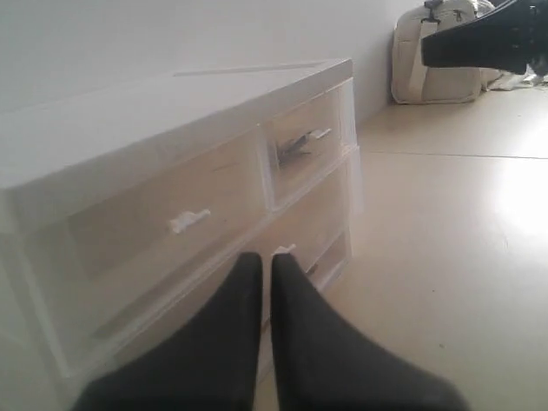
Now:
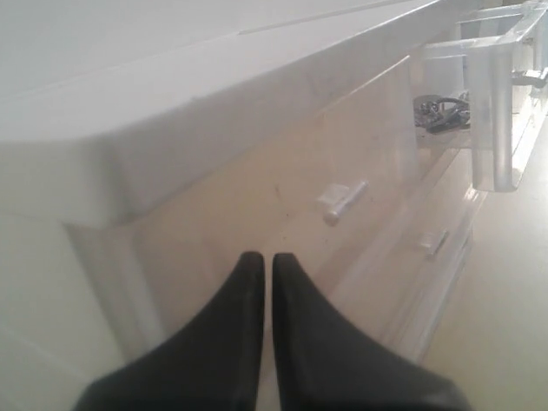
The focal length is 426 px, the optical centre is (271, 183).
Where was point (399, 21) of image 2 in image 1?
[239, 105]
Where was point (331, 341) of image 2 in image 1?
on the gripper
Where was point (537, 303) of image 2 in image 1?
[379, 308]
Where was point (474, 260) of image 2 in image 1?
[346, 273]
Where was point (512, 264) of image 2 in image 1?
[372, 277]
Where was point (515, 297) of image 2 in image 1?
[366, 303]
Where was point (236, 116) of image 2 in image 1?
[88, 177]
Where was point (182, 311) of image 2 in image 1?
[48, 291]
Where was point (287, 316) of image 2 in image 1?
on the gripper
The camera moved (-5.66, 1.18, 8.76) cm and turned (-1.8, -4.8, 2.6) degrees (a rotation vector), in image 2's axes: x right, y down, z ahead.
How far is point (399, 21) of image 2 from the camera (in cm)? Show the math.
In image 1: (239, 105)
Lens distortion: small
Corrected for the turn = (239, 105) rotated by (1.8, 4.8, -2.6) degrees = (271, 92)
Disparity in x = 271 - 399 = -128 px
Pixels from centre = 271 - 271 = 0 px
Depth = (focal length × move right - pixels from centre × move ahead) / disparity = (426 × (-5.66) - 0 × 8.76) / (-128) = (-2411.16 - 0) / (-128) = -2411.16 / (-128) = 18.8 cm
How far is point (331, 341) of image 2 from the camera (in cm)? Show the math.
In image 1: it moves with the camera, so can't triangulate
Depth ≈ 7.1 cm
